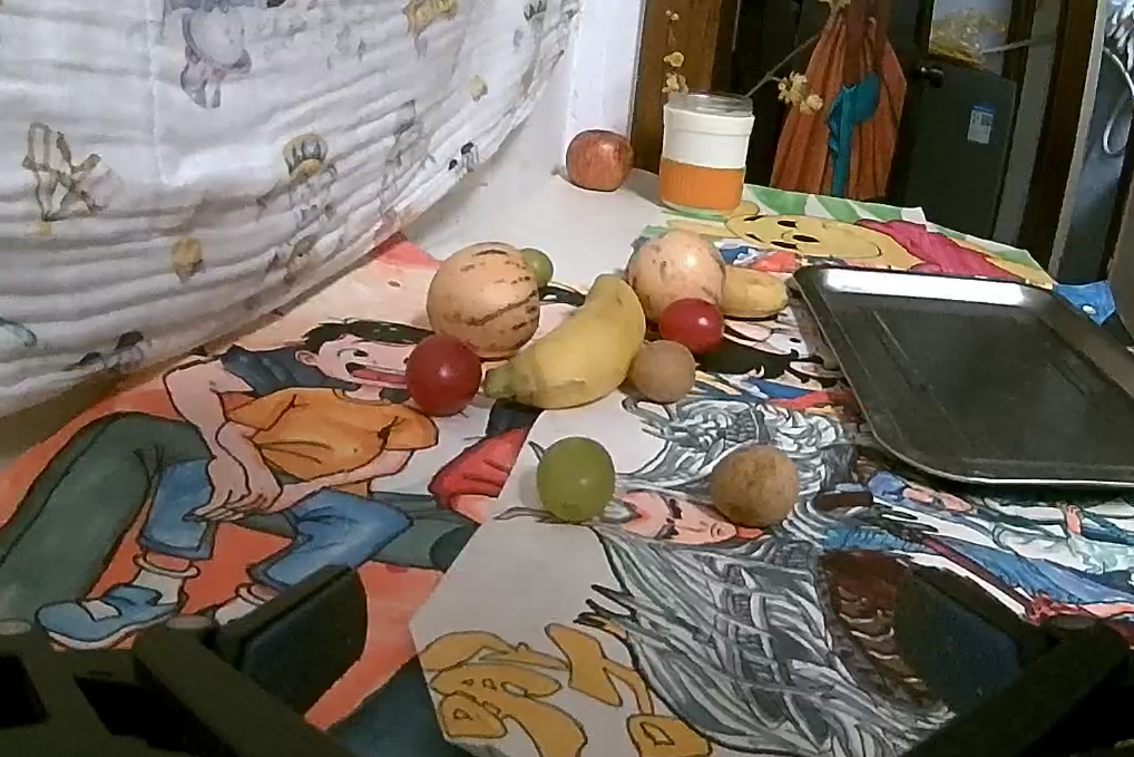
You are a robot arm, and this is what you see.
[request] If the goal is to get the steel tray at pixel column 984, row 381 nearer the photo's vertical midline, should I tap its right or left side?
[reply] right
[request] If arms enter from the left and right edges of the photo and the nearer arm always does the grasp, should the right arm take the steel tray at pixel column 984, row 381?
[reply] yes
